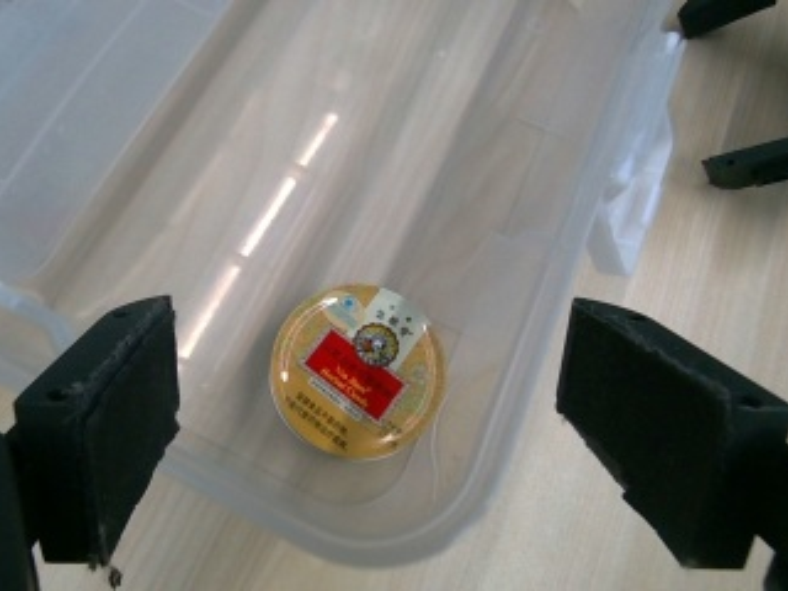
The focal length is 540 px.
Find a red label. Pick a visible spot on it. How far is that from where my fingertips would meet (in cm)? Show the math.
Where the fingertips would meet: at (368, 331), depth ≈ 11.4 cm
Red label: at (360, 370), depth ≈ 21.2 cm
Ahead = object depth - fingertip depth = 21.2 - 11.4 = 9.8 cm
Right of the fingertips ≈ 0.5 cm
Down from the fingertips ≈ 2.2 cm
Straight-line distance = sqrt(ahead^2 + right^2 + down^2) = sqrt(9.8^2 + 0.5^2 + 2.2^2) = 10.1 cm
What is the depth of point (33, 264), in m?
0.254
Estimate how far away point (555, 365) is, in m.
0.242
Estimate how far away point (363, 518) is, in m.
0.219
